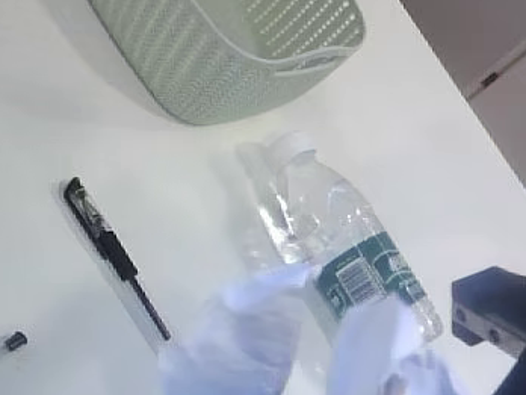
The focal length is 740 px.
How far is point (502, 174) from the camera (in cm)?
73.1
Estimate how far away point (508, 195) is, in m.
0.721
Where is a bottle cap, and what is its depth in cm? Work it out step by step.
Position in the image: (286, 149)
Opposite edges: (268, 160), (310, 138)
Size in the image = √((310 - 268)² + (160 - 138)²) = 47 px
Physical size ≈ 3.4 cm
Distance from the camera = focal length × physical size / size in the image = 740 × 3.4 / 47 = 53.5 cm
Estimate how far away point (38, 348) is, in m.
0.389
